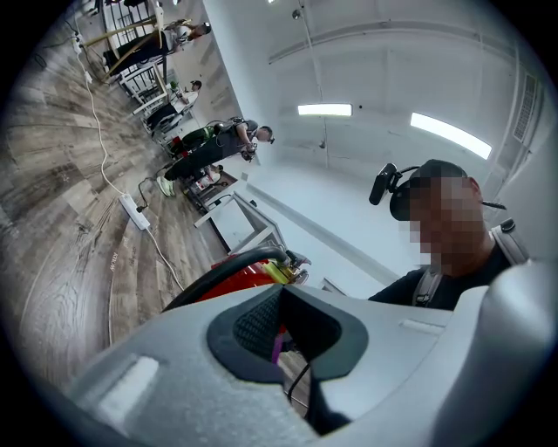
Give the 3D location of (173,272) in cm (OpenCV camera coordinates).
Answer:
(-54.7, 27.4, 54.4)

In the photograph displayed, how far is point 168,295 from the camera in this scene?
408mm

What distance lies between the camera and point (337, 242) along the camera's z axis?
1.921 meters

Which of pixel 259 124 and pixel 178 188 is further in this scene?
pixel 259 124

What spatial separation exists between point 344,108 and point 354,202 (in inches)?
64.90

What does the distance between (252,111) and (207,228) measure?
308.9 centimetres

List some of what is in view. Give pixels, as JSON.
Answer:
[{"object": "red extinguisher", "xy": [228, 282]}]

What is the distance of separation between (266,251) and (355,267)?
6.274 ft

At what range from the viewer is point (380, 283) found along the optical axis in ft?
4.484

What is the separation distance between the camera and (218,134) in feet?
4.322

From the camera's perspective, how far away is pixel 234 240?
255.8 cm

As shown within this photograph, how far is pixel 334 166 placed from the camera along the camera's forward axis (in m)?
2.978

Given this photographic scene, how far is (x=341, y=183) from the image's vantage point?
263.5 centimetres

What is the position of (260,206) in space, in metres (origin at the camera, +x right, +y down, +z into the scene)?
(-0.468, -0.304, 3.009)

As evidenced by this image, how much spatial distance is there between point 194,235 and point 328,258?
5.827ft

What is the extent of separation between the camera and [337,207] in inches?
88.60

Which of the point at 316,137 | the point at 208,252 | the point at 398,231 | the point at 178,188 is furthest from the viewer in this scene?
the point at 316,137

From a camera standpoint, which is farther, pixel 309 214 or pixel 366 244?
pixel 309 214
